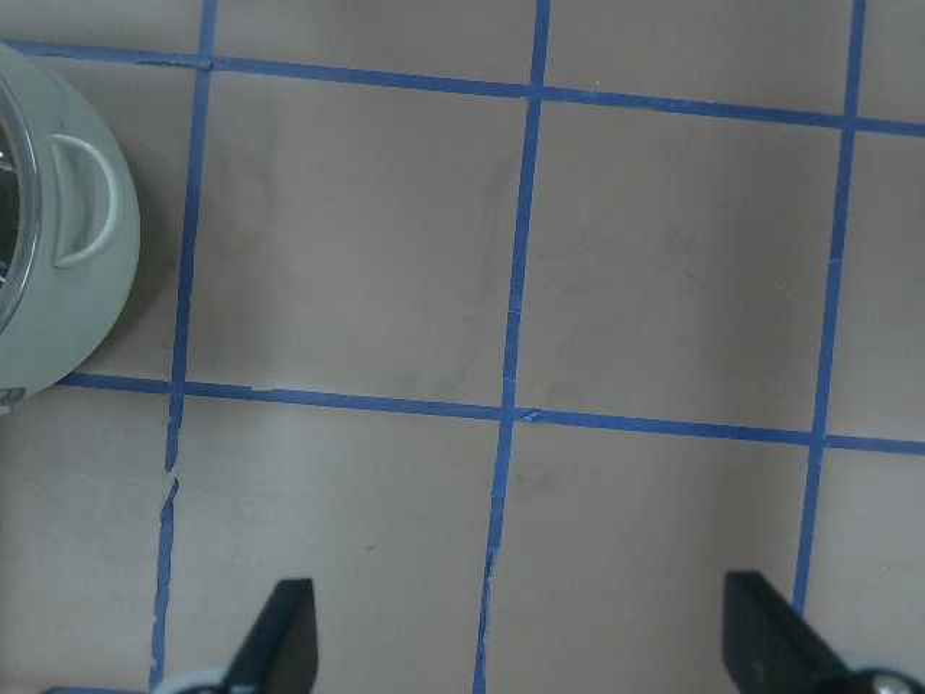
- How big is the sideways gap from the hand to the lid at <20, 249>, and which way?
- 25.7 centimeters to the left
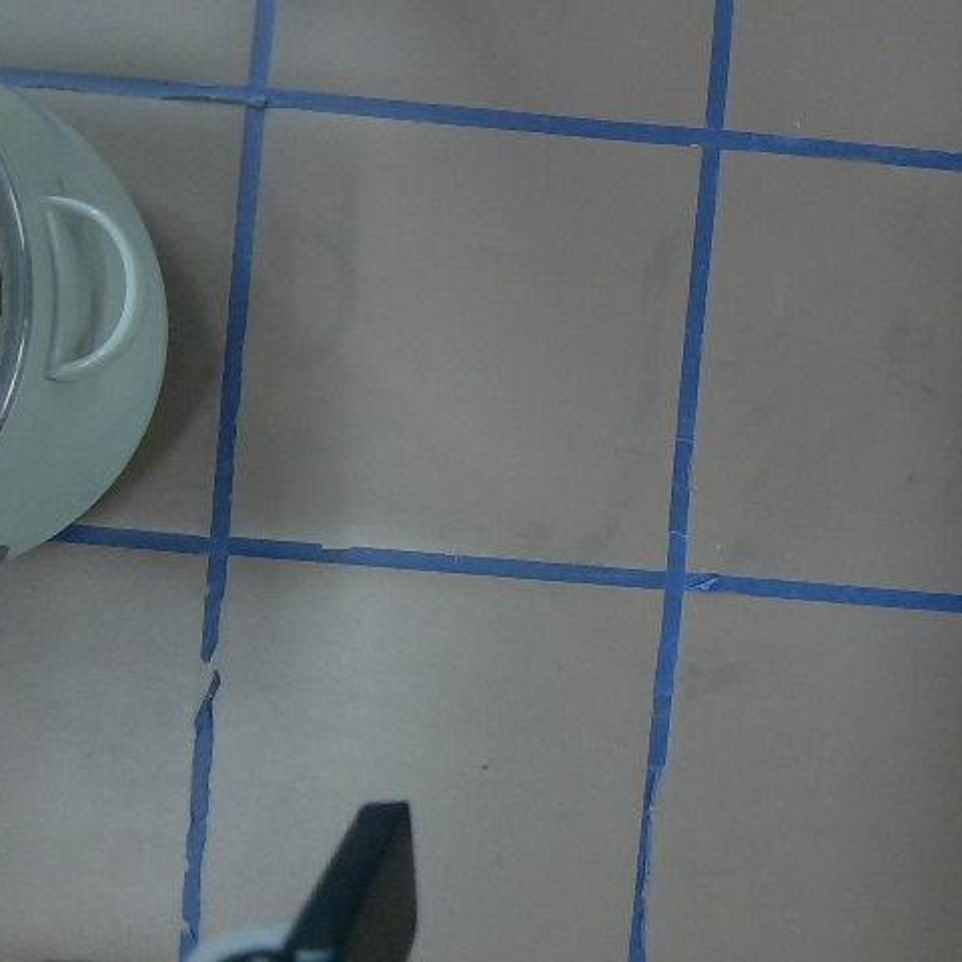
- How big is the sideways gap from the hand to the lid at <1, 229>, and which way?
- 25.8 centimeters to the left
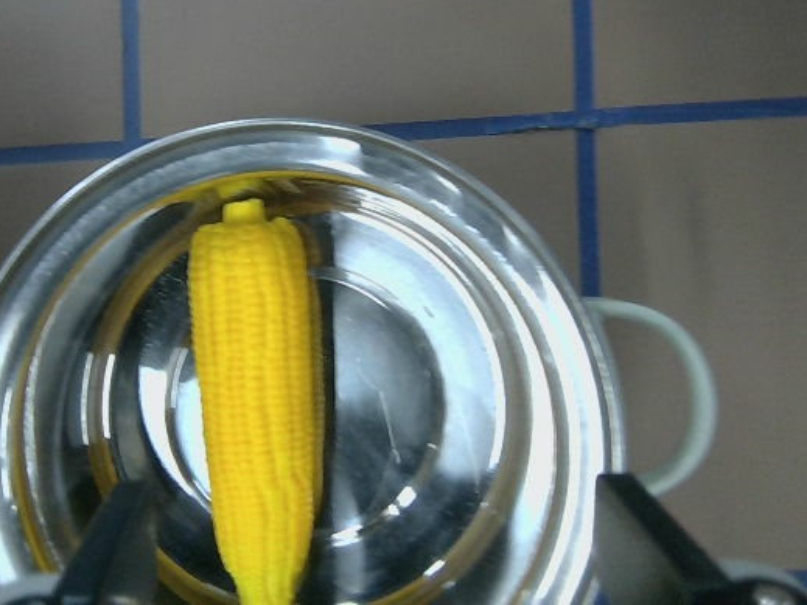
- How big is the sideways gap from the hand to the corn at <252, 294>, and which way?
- 3.9 centimeters to the left
